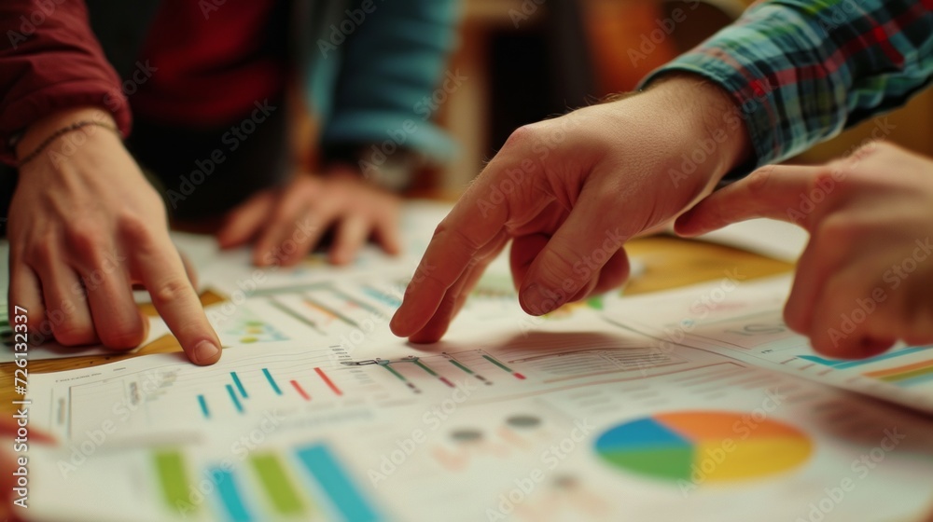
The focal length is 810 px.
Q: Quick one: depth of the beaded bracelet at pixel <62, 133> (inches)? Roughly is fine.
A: 18
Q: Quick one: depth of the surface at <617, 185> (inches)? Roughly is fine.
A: 16
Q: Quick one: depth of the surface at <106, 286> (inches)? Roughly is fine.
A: 17
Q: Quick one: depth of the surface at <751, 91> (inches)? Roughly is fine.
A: 18
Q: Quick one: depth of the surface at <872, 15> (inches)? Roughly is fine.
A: 19
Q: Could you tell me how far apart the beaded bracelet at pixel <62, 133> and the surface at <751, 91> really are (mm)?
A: 394
